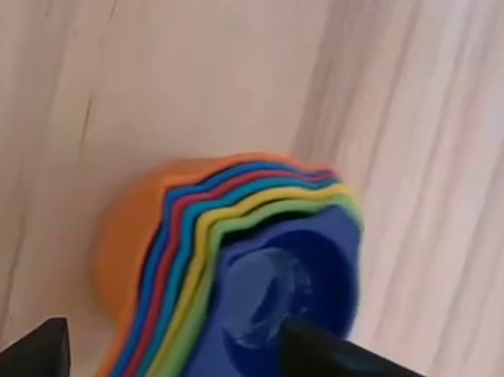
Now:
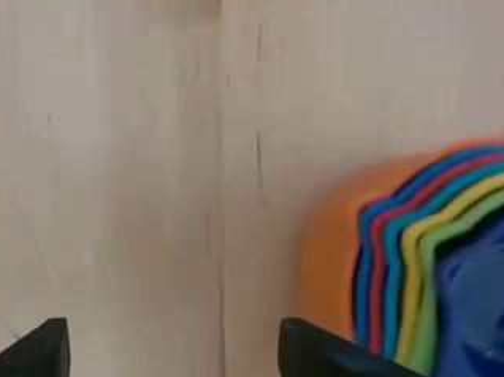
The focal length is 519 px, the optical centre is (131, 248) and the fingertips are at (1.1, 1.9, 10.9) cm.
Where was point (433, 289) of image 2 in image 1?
[211, 274]
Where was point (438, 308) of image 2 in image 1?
[212, 291]
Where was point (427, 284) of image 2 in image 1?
[208, 268]
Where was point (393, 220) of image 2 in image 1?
[194, 205]
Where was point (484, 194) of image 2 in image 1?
[268, 200]
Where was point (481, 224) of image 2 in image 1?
[260, 224]
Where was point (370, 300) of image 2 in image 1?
[157, 274]
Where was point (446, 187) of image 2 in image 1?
[241, 186]
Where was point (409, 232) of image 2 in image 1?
[204, 217]
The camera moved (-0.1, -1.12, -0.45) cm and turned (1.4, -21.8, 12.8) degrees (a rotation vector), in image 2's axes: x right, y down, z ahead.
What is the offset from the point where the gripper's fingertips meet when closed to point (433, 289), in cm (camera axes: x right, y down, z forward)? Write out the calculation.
Match in image 1: (211, 274)
Lens distortion: small
Corrected for the turn = (211, 274) rotated by (-1.4, 21.8, -12.8) degrees = (442, 246)
Shift in y = 246 - 289 = -43 px
Pixels from centre = 246 - 248 = -2 px
Depth = (focal length * move down - pixels from centre * move ahead) / shift = (519 * (-1.12) - (-2) * (-0.45)) / (-43) = (-581.28 - 0.9) / (-43) = -582.18 / (-43) = 13.5 cm
Right of the camera = (x - centre x) * depth / focal length = (433 - 131) * 13.5 / 519 = 7.9 cm
Down from the camera = (y - centre y) * depth / focal length = (289 - 248) * 13.5 / 519 = 1.1 cm
From the fingertips = (right, down, depth) - fingertips = (7.9, 1.1, 13.5) - (1.1, 1.9, 10.9) = (6.8, -0.8, 2.6) cm
Between the fingers? no
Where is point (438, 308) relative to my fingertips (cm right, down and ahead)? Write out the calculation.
Match in image 1: (212, 291)
Lens distortion: small
Corrected for the turn = (212, 291) rotated by (-1.4, 21.8, -12.8) degrees = (448, 265)
Shift in y = 265 - 308 = -43 px
Pixels from centre = 265 - 248 = 17 px
Depth = (focal length * move down - pixels from centre * move ahead) / shift = (519 * (-1.12) - 17 * (-0.45)) / (-43) = (-581.28 - (-7.65)) / (-43) = -573.63 / (-43) = 13.3 cm
Right of the camera = (x - centre x) * depth / focal length = (438 - 131) * 13.3 / 519 = 7.9 cm
Down from the camera = (y - centre y) * depth / focal length = (308 - 248) * 13.3 / 519 = 1.5 cm
From the fingertips = (right, down, depth) - fingertips = (7.9, 1.5, 13.3) - (1.1, 1.9, 10.9) = (6.8, -0.4, 2.4) cm
Between the fingers? no
